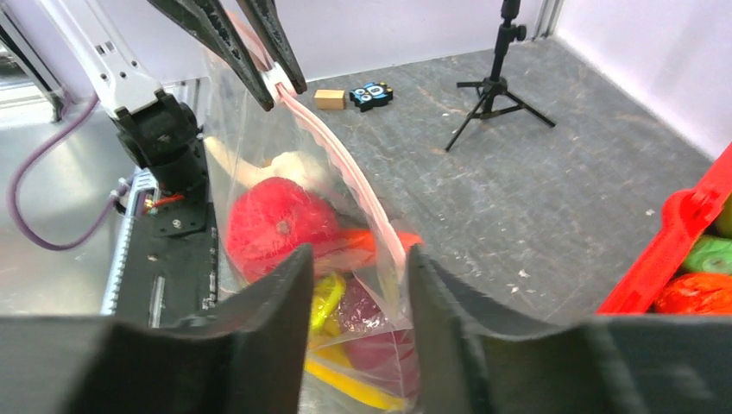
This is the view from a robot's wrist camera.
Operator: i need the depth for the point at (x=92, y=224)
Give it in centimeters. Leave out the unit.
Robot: 51.6
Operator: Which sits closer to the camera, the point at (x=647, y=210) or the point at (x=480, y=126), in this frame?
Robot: point at (x=647, y=210)
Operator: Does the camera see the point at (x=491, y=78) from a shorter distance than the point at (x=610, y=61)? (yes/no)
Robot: yes
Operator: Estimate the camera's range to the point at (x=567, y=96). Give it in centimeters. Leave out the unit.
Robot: 65.1
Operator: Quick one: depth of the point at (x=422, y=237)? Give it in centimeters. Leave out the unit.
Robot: 47.1
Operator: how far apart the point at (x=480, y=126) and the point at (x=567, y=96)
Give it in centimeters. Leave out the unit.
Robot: 18.3
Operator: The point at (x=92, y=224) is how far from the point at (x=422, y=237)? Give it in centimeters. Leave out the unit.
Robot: 45.5
